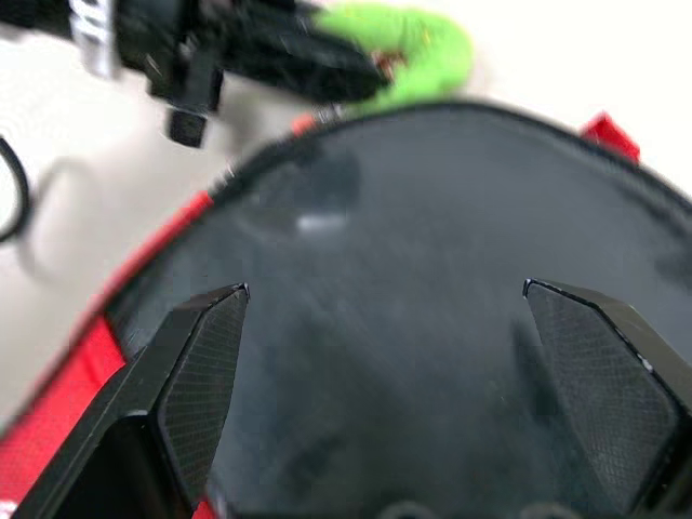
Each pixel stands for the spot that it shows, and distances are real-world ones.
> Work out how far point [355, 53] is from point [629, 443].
The segment joining point [355, 53] and point [629, 443] has a length of 16.3 cm.
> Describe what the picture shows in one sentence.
A black gripper is held over a large dark surface with a rounded, partly red edge, with a fuzzy bright green item and a black device on the pale surface beyond.
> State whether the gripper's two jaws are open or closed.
Open, wide apart
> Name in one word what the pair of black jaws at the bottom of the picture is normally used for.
Gripping
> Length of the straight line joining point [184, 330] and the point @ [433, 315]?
The direct distance between point [184, 330] and the point @ [433, 315] works out to 8.6 cm.
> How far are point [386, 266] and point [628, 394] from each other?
The distance separating point [386, 266] and point [628, 394] is roughly 8.8 cm.
